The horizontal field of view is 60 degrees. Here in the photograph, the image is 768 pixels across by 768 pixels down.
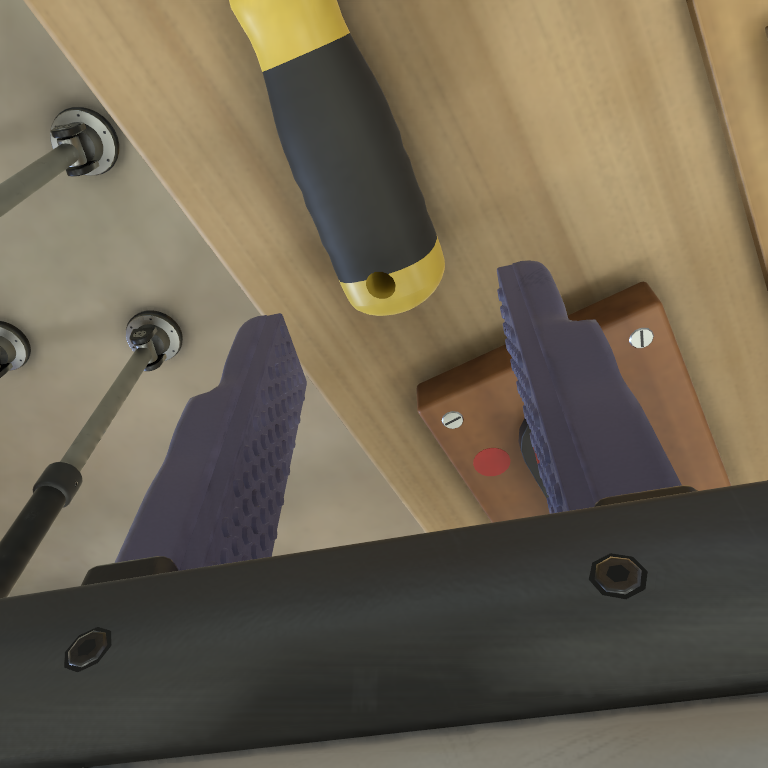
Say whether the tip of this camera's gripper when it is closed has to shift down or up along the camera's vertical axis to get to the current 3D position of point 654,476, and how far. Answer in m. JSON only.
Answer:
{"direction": "down", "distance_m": 0.024}

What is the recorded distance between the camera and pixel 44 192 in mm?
1050

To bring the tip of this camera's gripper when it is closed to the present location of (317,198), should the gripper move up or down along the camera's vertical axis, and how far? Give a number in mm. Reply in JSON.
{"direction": "up", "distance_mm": 39}

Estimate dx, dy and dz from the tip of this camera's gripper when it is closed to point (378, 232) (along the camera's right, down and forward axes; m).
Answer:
(-0.004, -0.030, 0.037)

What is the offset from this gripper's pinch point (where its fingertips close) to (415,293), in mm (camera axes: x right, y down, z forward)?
(7, -14, 47)

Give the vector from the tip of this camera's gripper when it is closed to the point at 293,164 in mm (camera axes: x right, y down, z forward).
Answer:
(-28, -48, 34)

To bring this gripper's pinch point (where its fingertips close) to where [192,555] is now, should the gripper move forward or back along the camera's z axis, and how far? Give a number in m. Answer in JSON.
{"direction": "back", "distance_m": 0.060}

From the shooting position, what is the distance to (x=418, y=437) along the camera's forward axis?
0.885 feet

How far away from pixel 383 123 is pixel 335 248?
3.7 cm

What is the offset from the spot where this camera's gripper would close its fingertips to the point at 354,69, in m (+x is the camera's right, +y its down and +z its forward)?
(-0.011, -0.069, 0.022)

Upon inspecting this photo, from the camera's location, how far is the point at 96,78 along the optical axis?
196 mm

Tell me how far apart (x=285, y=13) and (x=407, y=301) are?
82 millimetres

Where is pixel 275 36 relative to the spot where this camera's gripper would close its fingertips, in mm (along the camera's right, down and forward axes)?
(-30, -75, 17)

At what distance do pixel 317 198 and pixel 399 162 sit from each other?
0.082 feet

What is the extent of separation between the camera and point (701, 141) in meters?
0.204

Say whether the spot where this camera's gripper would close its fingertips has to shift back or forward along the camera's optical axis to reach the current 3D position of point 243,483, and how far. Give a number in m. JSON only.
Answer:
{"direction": "back", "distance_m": 0.043}

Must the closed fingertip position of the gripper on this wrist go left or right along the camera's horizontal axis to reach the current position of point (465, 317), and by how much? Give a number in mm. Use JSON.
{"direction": "right", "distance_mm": 26}

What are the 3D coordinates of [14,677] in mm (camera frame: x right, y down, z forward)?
(-36, 28, 64)

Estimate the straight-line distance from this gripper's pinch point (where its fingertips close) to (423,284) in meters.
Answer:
0.050

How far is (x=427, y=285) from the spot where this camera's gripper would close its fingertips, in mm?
51
